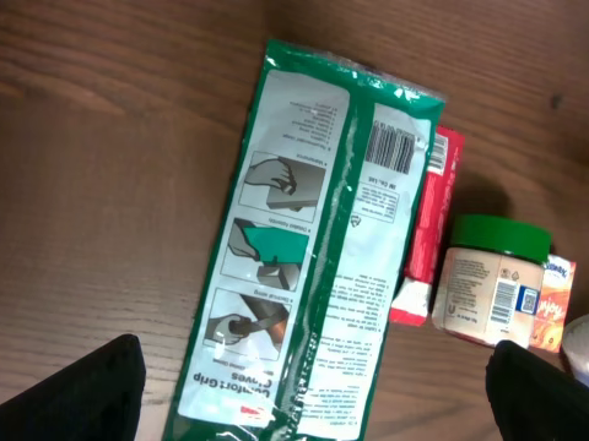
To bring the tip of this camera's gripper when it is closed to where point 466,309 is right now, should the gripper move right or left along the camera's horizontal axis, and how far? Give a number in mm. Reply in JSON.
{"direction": "right", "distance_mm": 107}

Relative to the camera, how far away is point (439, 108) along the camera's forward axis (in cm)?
29.5

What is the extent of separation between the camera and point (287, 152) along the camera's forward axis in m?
0.272

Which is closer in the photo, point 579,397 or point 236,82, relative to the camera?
point 579,397

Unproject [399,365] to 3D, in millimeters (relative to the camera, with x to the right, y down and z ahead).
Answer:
(80, 111, 299)

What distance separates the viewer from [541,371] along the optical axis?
7.3 centimetres

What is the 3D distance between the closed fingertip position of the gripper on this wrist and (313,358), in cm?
18.4

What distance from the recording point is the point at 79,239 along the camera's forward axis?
26.2cm

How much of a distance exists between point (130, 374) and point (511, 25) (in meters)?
0.381

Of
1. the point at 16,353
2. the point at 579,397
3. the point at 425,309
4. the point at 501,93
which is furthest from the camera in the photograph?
the point at 501,93

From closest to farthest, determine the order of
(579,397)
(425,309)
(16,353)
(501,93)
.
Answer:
(579,397)
(16,353)
(425,309)
(501,93)

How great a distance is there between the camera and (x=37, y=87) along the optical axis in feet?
0.852

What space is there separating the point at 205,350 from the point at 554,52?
0.376 metres

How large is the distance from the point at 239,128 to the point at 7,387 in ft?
0.714

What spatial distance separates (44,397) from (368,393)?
257mm

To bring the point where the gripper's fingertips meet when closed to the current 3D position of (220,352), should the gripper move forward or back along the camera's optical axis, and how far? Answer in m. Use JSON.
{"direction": "forward", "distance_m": 0.167}

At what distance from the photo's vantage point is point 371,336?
28.2cm

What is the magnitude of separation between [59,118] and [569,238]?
15.90 inches

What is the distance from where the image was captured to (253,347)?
0.263m

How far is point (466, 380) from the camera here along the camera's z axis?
30.9cm

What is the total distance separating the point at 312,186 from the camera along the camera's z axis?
27.2cm

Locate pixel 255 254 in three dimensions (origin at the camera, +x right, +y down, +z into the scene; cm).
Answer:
(-2.5, 2.2, 26.5)

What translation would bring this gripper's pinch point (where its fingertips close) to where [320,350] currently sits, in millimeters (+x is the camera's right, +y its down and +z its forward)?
(13, 55, 175)

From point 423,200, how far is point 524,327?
110mm

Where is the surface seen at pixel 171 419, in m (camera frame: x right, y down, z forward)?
(-0.080, 0.130, 0.264)

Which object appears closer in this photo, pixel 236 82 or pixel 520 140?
pixel 236 82

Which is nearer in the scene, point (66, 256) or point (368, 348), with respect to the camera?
point (66, 256)
